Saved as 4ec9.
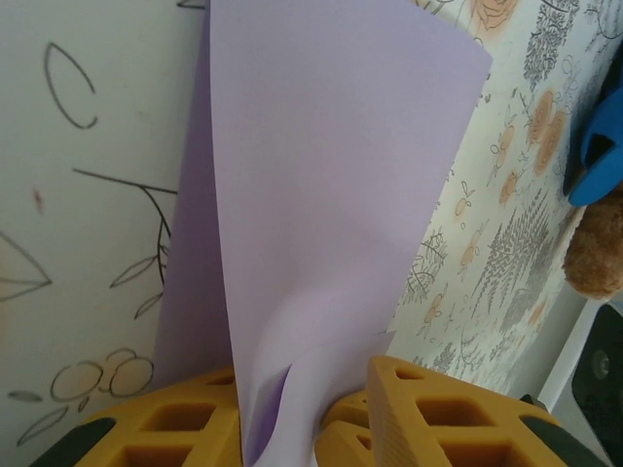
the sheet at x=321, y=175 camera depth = 9 cm
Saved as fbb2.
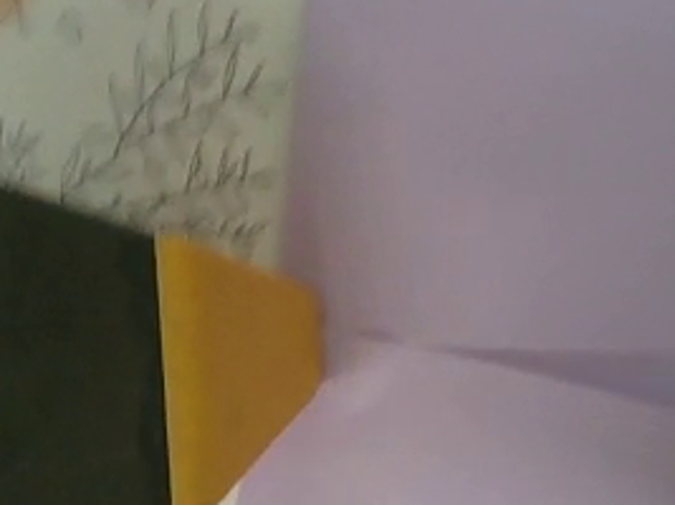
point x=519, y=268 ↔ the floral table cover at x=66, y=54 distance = 9 cm
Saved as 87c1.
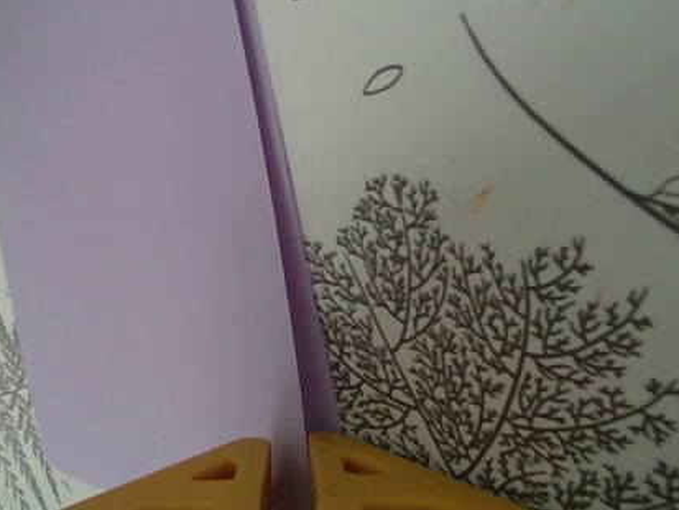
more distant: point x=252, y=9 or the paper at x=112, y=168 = the paper at x=112, y=168
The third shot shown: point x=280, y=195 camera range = 9 cm
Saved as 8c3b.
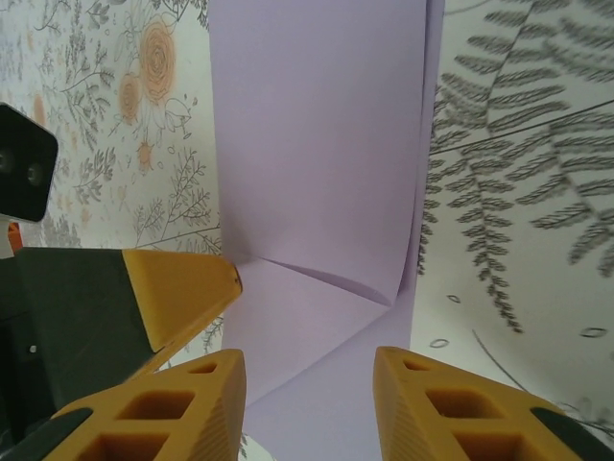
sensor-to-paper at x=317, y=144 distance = 13 cm
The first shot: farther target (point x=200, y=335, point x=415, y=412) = point x=200, y=335
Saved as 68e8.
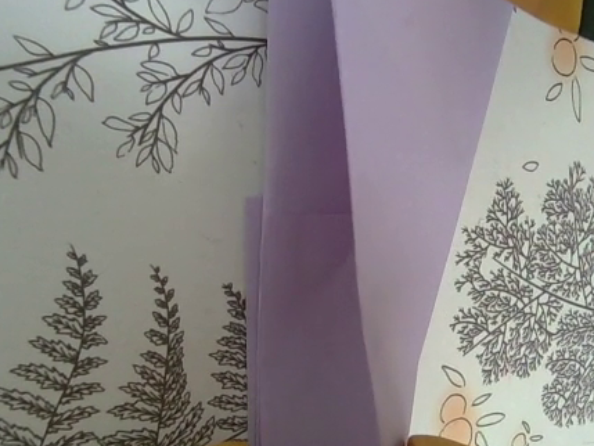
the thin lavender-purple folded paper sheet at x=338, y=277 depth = 10 cm
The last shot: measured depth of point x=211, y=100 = 9 cm
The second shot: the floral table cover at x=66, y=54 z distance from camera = 18 cm
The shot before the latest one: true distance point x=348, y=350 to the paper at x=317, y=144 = 7 cm
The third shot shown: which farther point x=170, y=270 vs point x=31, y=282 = point x=31, y=282
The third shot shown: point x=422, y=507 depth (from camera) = 7 cm
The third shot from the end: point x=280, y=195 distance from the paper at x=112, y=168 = 4 cm
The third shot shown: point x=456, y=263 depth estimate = 7 cm
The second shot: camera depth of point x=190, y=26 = 16 cm
